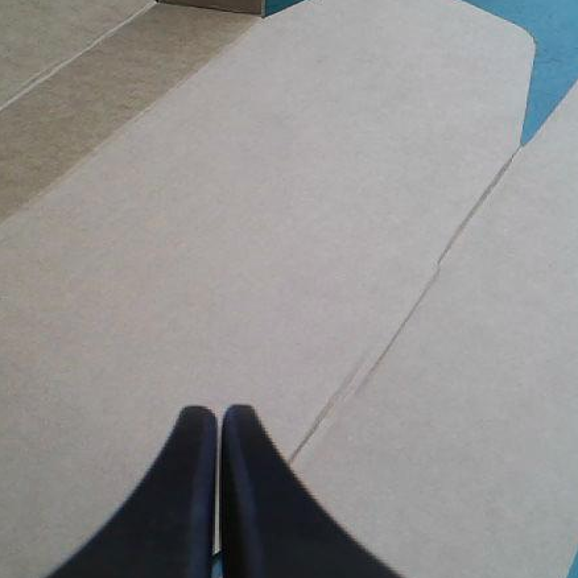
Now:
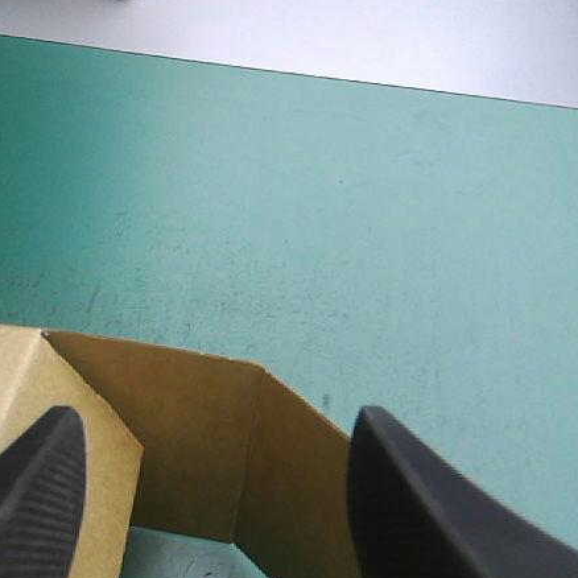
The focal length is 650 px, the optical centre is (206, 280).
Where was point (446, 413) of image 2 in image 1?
out of view
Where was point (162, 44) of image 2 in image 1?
out of view
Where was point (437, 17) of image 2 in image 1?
out of view
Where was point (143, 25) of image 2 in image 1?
out of view
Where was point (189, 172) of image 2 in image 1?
out of view
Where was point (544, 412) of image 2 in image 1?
out of view
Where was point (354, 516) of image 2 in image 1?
on the gripper
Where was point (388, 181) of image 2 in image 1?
out of view
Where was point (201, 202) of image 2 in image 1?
out of view
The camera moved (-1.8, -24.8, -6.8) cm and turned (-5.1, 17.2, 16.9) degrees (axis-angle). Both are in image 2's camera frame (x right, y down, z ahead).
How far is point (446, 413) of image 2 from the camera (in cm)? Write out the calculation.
Match in image 1: out of view, so can't triangulate
Estimated depth ≈ 48.0 cm
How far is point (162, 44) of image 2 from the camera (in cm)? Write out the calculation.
Match in image 1: out of view, so can't triangulate
Estimated depth ≈ 82.1 cm
